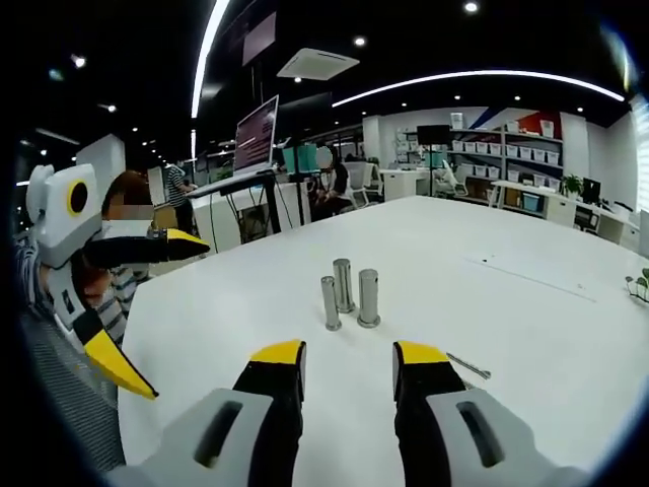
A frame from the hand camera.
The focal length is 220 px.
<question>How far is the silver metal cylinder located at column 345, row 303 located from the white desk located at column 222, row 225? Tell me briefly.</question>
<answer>Straight line: 1.852 metres.</answer>
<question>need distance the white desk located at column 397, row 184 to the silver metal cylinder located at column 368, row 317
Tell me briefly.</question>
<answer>About 3.263 metres apart.</answer>
